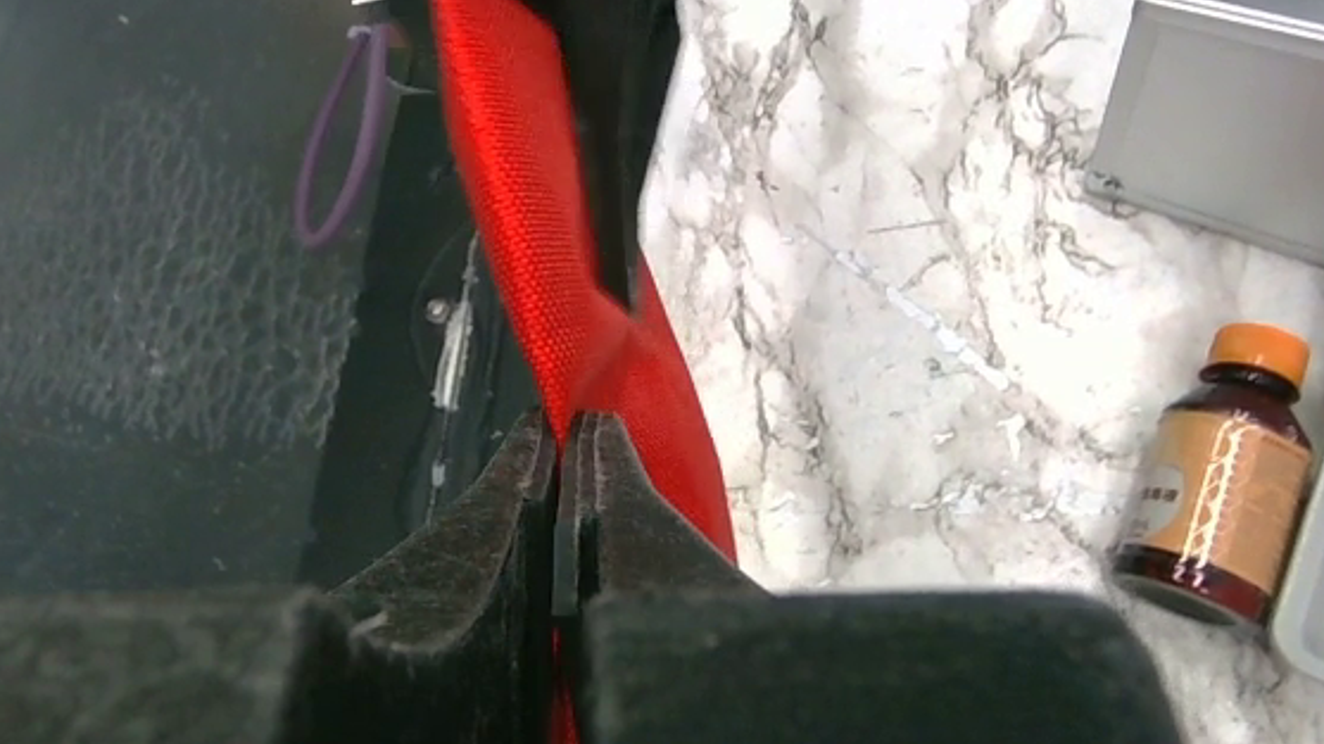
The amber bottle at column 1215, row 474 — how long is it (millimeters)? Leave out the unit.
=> 101
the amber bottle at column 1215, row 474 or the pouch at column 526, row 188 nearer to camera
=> pouch
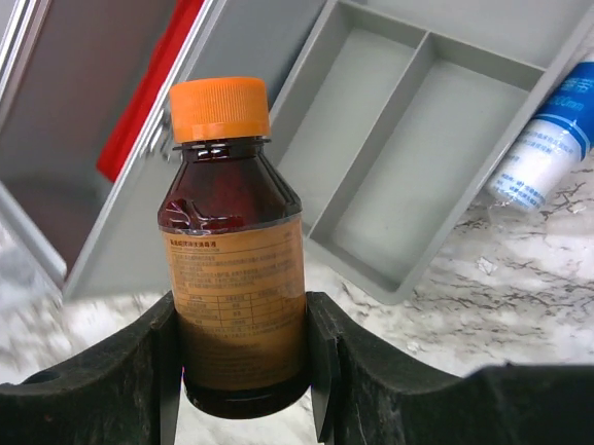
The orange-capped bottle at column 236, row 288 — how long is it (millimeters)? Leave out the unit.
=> 95
